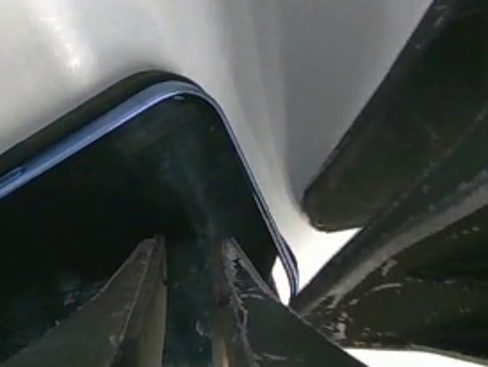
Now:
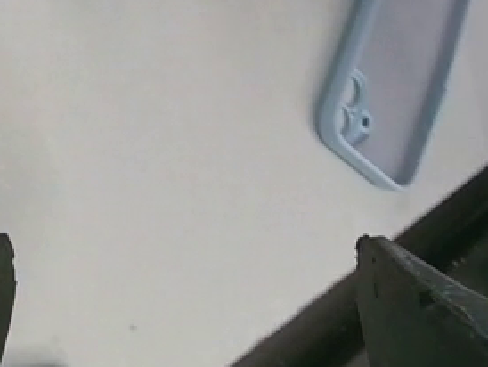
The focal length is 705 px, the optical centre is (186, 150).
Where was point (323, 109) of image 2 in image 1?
out of view
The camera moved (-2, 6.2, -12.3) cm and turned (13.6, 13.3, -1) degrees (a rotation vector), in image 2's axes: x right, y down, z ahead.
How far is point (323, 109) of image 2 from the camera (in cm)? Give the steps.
Same point in image 1: out of view, so can't triangulate
Depth by eye ≈ 34.9 cm
